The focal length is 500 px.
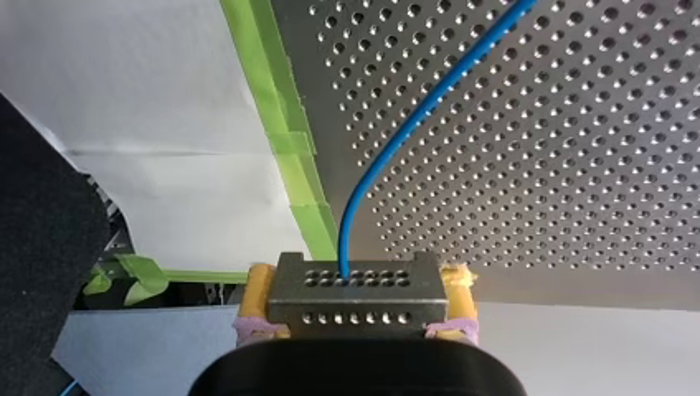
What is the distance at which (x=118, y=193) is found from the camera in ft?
1.97

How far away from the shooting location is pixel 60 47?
447 mm

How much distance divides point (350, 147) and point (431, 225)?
114 mm

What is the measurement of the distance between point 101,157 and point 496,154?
426 millimetres

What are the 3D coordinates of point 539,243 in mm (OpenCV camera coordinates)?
(175, 30, 467)

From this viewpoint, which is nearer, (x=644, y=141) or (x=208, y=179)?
(x=644, y=141)

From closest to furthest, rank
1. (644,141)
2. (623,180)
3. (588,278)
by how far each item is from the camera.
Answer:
(644,141) → (623,180) → (588,278)

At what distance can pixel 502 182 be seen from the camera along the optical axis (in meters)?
0.42

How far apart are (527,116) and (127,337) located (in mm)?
612

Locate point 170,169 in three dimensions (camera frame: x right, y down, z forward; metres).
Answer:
(-0.192, -0.045, 0.527)

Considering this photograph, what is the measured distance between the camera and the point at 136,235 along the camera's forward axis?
644 millimetres

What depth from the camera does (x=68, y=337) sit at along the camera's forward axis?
729 mm

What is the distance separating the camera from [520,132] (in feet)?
1.26

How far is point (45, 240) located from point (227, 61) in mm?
327

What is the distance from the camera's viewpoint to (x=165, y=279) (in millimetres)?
689

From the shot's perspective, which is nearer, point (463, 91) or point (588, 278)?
point (463, 91)

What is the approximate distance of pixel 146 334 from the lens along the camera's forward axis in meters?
0.70
